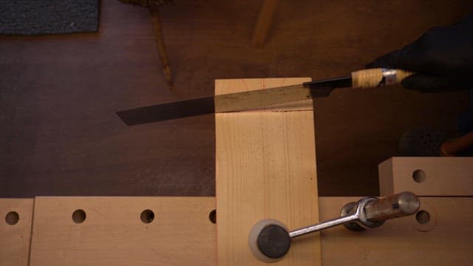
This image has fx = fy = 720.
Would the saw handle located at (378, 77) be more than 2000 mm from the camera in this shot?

No.

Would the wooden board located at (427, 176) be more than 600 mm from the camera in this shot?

Yes.

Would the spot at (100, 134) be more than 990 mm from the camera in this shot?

Yes.

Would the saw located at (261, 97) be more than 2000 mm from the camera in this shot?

No.

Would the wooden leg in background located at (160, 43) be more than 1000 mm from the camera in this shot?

Yes.

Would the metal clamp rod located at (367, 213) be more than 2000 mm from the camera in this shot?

No.

